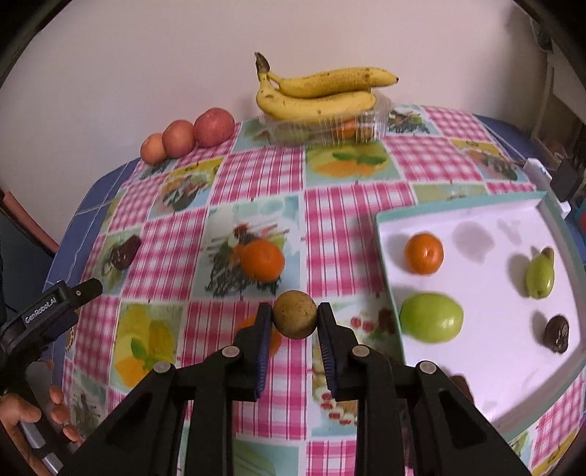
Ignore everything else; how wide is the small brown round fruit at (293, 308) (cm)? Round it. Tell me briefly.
About 2 centimetres.
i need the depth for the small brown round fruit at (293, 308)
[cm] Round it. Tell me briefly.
11 centimetres.
